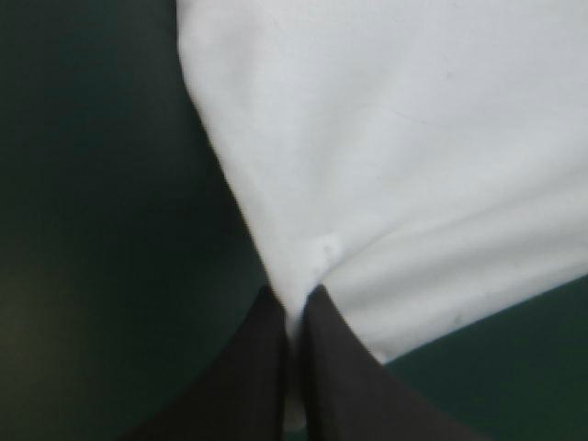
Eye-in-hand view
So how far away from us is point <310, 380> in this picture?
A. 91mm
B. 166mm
A.

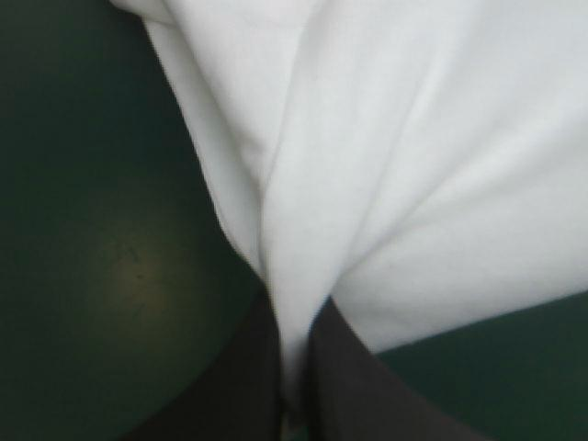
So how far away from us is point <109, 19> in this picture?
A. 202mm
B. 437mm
A.

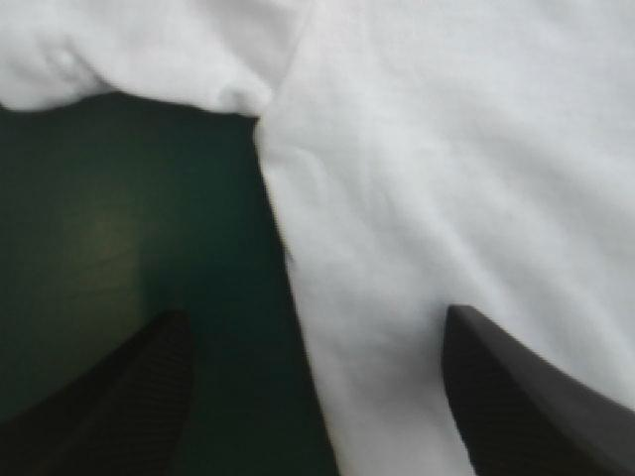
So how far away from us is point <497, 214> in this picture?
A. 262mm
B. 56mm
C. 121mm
C.

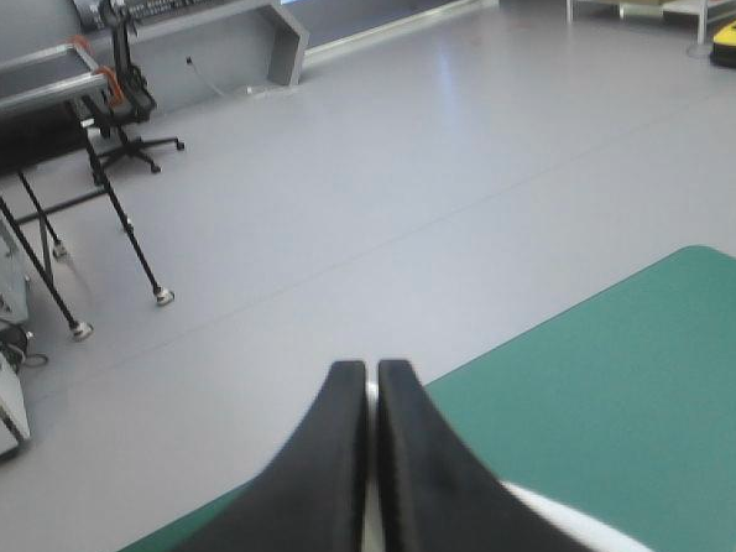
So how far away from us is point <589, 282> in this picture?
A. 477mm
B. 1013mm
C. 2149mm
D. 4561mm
C.

